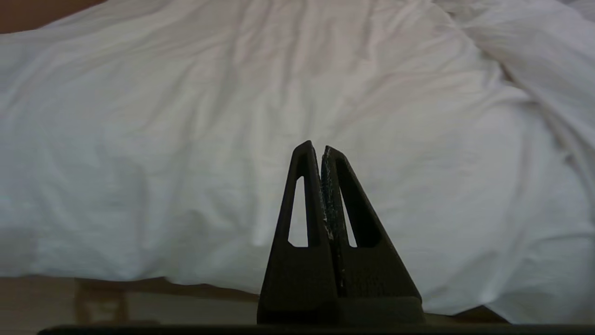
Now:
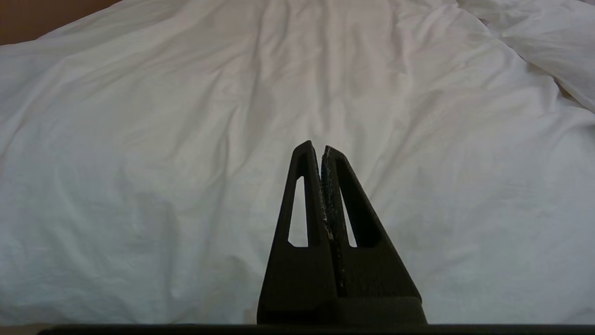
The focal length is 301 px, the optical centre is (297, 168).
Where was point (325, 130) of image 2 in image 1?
[281, 104]
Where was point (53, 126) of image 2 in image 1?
[42, 102]
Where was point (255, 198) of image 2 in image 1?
[214, 161]
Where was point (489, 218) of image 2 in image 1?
[415, 176]
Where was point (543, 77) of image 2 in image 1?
[490, 62]
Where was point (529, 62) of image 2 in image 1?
[483, 50]
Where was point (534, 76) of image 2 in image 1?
[484, 62]
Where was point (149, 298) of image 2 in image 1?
[124, 250]
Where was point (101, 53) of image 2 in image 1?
[89, 41]
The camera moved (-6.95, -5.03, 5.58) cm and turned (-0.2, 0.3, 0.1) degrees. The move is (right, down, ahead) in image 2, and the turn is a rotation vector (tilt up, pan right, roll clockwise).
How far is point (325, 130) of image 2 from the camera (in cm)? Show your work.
In image 1: (281, 104)
Lens distortion: small
With the camera's turn undone = (281, 104) rotated by (0.2, -0.3, -0.1) degrees = (279, 103)
Disparity in x = 279 - 325 = -46 px
Pixels from centre = 279 - 297 = -18 px
Depth = (focal length * move right - pixels from centre * move ahead) / disparity = (301 * (-6.95) - (-18) * 5.58) / (-46) = (-2091.95 - (-100.44)) / (-46) = -1991.51 / (-46) = 43.3 cm
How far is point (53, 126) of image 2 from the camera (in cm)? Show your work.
In image 1: (42, 102)
Lens distortion: small
With the camera's turn undone = (42, 102) rotated by (0.2, -0.3, -0.1) degrees = (39, 101)
Disparity in y = 101 - 126 = -25 px
Pixels from centre = 101 - 168 = -67 px
Depth = (focal length * move down - pixels from centre * move ahead) / disparity = (301 * (-5.03) - (-67) * 5.58) / (-25) = (-1514.03 - (-373.86)) / (-25) = -1140.17 / (-25) = 45.6 cm
